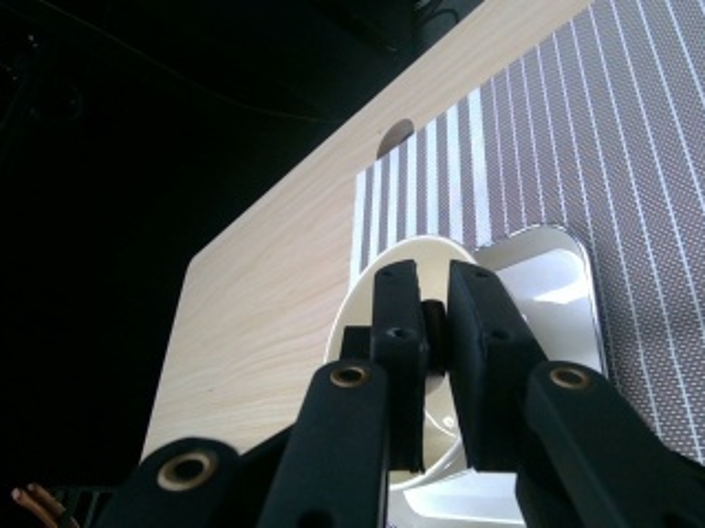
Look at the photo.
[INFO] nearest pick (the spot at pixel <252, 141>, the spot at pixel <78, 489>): spot at pixel <78, 489>
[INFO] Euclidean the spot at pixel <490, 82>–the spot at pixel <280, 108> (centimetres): 136.0
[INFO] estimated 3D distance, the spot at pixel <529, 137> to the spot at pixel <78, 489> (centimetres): 46.0
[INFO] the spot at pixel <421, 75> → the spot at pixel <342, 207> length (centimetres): 14.2
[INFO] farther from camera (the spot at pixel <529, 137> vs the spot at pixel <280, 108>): spot at pixel <280, 108>
